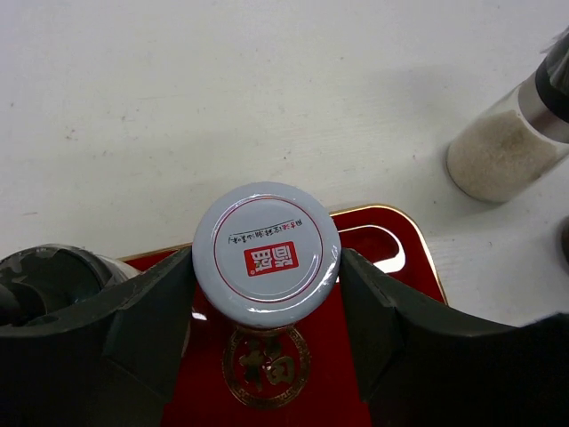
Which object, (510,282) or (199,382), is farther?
(510,282)

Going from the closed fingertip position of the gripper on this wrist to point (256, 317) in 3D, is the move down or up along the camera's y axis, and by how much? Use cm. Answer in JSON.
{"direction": "down", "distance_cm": 2.0}

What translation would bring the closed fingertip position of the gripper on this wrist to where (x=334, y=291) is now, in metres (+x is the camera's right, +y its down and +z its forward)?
(0.043, 0.033, 0.086)

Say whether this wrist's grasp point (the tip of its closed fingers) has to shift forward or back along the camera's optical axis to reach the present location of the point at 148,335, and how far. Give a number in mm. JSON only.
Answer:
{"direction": "back", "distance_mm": 52}

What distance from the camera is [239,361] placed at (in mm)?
218

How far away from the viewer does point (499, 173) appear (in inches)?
9.16

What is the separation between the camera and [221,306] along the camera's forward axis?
5.11 inches

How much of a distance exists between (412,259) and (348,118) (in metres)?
0.125

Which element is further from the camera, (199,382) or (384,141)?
(384,141)

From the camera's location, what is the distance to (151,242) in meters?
0.245

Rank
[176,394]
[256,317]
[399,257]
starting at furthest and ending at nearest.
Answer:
[399,257]
[176,394]
[256,317]

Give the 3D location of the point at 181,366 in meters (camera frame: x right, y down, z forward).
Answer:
(-0.060, 0.093, 0.217)

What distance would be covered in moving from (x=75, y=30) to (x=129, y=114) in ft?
0.352

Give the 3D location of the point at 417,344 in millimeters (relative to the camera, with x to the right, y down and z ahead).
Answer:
(26, 23, 64)

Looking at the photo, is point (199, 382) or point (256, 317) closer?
point (256, 317)

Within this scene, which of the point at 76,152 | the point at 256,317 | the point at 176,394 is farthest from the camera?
the point at 76,152

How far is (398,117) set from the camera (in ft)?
0.943

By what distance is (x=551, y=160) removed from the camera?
0.698 ft

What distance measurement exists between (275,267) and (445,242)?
6.73 inches

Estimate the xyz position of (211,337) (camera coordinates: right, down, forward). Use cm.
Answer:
(-4.3, 7.7, 22.3)

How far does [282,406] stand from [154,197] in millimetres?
168

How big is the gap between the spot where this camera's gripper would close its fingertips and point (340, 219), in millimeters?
106

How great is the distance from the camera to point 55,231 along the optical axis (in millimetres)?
245

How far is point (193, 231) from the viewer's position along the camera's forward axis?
24.9 centimetres

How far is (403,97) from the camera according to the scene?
29.5cm

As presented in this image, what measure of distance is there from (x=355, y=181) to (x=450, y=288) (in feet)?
0.333

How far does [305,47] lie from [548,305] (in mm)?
279
